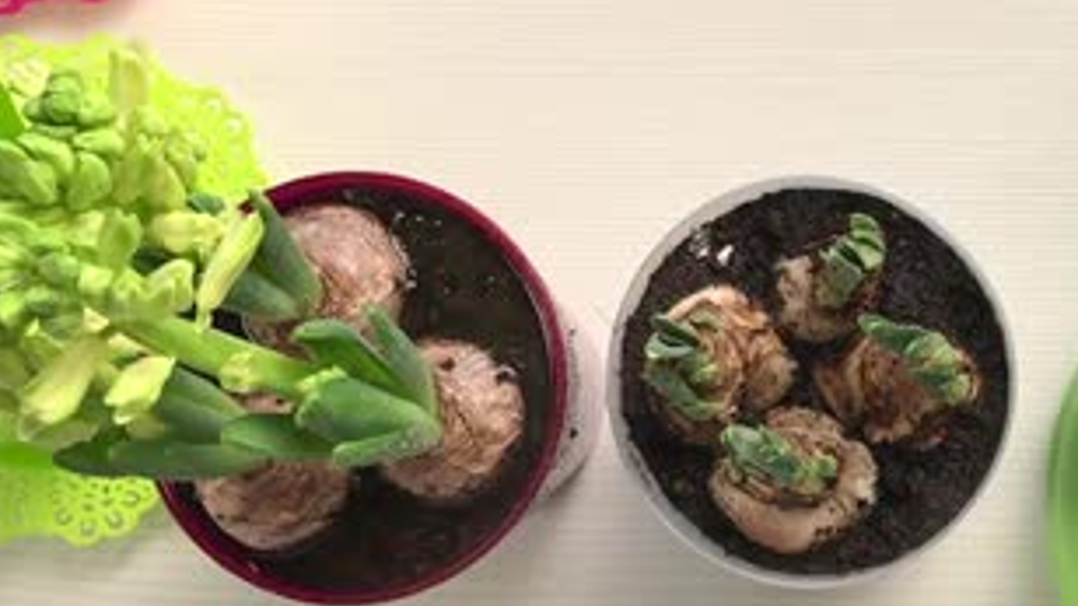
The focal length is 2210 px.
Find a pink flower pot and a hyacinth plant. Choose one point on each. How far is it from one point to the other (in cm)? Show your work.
Pink flower pot: at (446, 310), depth: about 76.4 cm
Hyacinth plant: at (138, 303), depth: about 58.0 cm
Offset across the image: about 4.7 cm
Depth offset = 76.4 - 58.0 = 18.4 cm
Total distance = sqrt(offset across the image^2 + depth offset^2) = sqrt(4.7^2 + 18.4^2) = 19.0 cm
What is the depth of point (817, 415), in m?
0.741
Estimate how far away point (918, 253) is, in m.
0.751
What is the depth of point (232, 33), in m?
0.877
